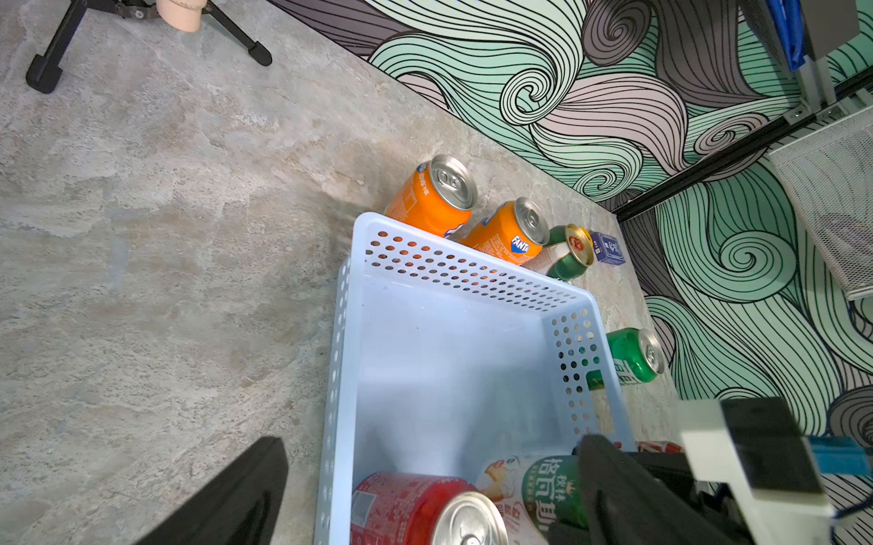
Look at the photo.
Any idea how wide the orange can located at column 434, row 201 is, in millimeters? 63 mm
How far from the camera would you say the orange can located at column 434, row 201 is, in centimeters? 26.1 cm
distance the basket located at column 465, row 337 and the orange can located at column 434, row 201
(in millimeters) 165 mm
